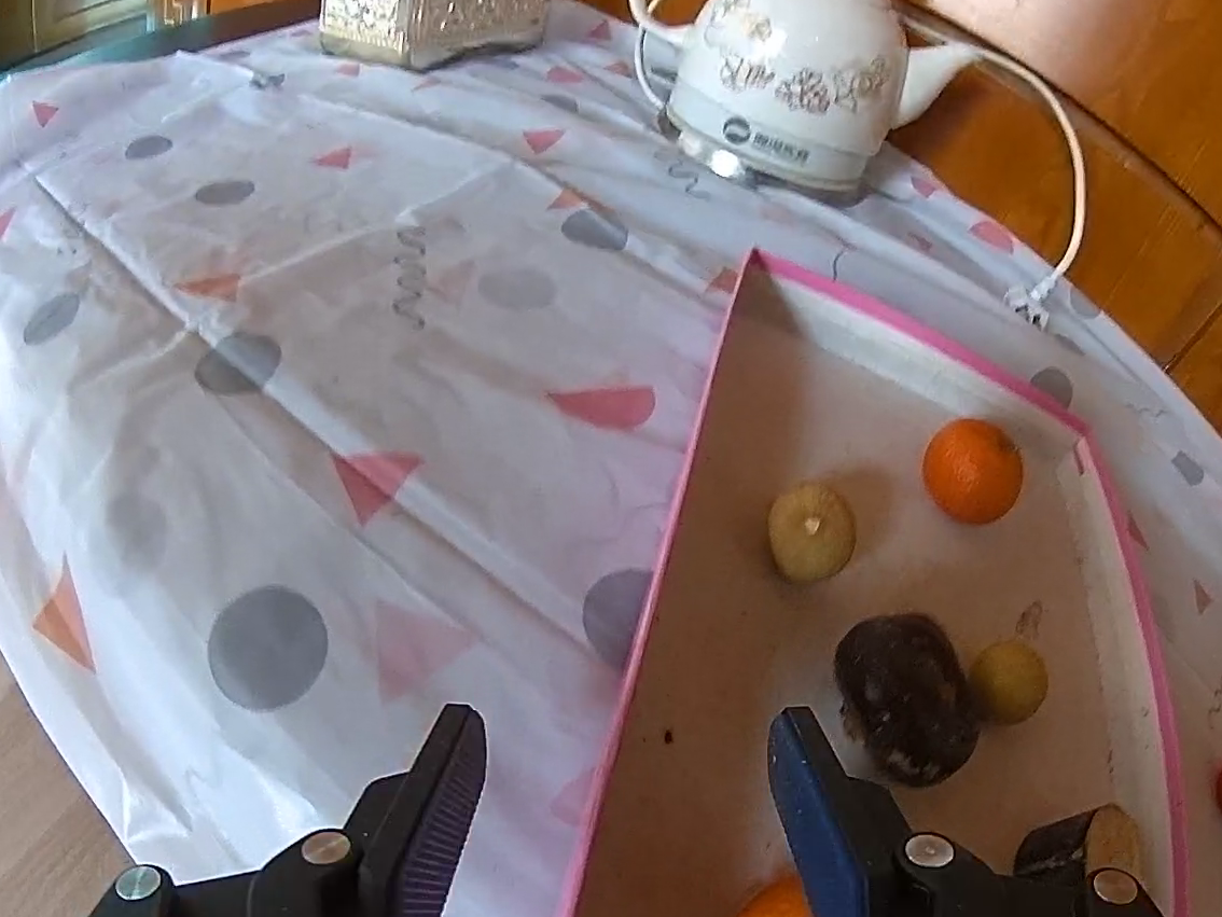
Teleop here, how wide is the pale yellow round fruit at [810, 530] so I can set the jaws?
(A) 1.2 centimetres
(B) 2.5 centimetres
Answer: B
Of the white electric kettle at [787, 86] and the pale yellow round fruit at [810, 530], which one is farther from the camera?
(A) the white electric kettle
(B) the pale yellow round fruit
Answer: A
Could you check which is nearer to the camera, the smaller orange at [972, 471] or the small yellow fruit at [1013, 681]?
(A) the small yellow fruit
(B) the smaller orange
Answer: A
